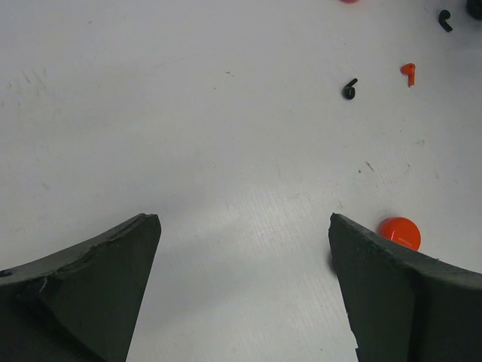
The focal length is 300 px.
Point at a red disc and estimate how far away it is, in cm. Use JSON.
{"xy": [401, 230], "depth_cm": 35.0}
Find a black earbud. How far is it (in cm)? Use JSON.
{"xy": [349, 92], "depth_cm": 38.1}
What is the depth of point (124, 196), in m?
0.327
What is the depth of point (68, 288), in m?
0.076
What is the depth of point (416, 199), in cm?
38.1
